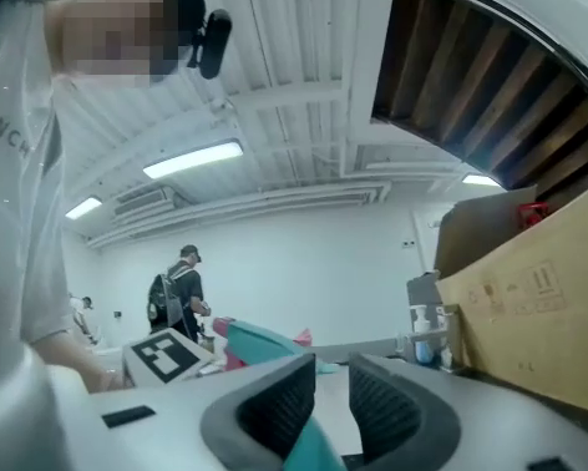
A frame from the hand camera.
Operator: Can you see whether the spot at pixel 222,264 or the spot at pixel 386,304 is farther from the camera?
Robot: The spot at pixel 222,264
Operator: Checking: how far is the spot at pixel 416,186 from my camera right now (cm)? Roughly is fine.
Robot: Approx. 262 cm
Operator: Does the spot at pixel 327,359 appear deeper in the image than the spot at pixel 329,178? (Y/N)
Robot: N
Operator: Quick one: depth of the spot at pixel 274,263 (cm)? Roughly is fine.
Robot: Approx. 262 cm
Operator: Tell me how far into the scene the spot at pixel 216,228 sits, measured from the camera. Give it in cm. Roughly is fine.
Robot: Approx. 298 cm
